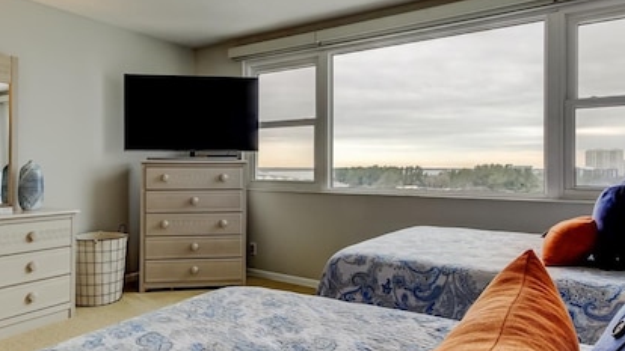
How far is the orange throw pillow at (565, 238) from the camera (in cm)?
203.5
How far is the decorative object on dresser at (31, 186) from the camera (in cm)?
329.7
